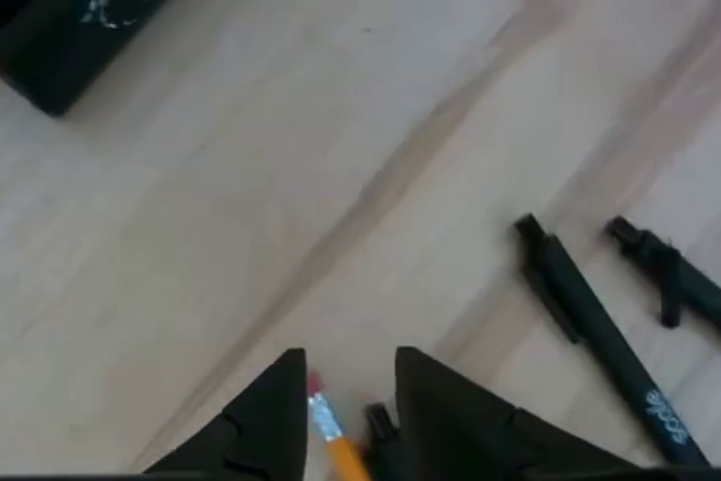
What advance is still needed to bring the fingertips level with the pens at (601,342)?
3.6 centimetres
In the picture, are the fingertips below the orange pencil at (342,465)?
No
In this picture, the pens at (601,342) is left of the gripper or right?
Right
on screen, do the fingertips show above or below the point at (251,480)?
Above
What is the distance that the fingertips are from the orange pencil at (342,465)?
4.8 centimetres
